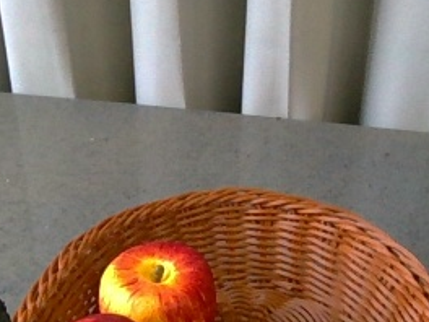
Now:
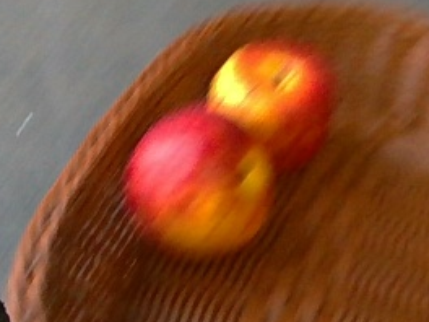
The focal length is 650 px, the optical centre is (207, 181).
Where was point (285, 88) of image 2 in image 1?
[165, 283]
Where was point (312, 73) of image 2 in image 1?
[188, 264]
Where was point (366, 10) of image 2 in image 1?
[229, 196]
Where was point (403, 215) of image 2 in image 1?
out of view
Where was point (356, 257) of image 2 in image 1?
out of view
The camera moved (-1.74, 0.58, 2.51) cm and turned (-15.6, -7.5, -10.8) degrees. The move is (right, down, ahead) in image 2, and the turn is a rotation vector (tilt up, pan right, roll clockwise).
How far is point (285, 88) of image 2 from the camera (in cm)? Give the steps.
In image 1: (165, 283)
Lens distortion: small
With the camera's turn undone = (165, 283) rotated by (15.6, 7.5, 10.8) degrees = (249, 104)
Parallax in x = 249 - 285 = -36 px
Pixels from centre = 249 - 207 = 42 px
Depth = (focal length × move right - pixels from centre × move ahead) / parallax = (650 × (-1.74) - 42 × 2.51) / (-36) = (-1131 - 105.42) / (-36) = -1236.42 / (-36) = 34.3 cm
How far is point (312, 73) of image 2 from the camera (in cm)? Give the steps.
In image 1: (188, 264)
Lens distortion: small
With the camera's turn undone = (188, 264) rotated by (15.6, 7.5, 10.8) degrees = (275, 90)
Parallax in x = 275 - 312 = -37 px
Pixels from centre = 275 - 207 = 68 px
Depth = (focal length × move right - pixels from centre × move ahead) / parallax = (650 × (-1.74) - 68 × 2.51) / (-37) = (-1131 - 170.68) / (-37) = -1301.68 / (-37) = 35.2 cm
